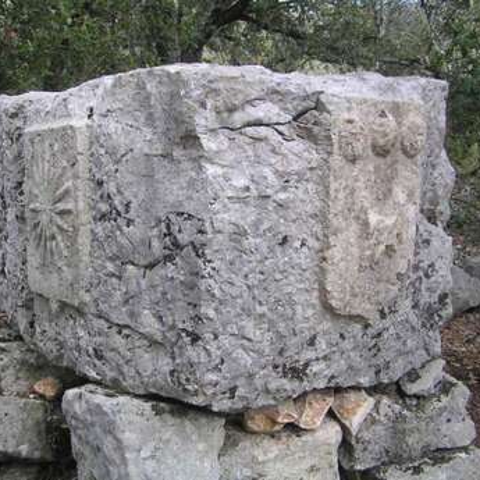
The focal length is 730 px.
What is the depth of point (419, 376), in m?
3.36
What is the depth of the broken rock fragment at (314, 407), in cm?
302.1
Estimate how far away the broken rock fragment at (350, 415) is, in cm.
311.5
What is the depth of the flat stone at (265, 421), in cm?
296.7
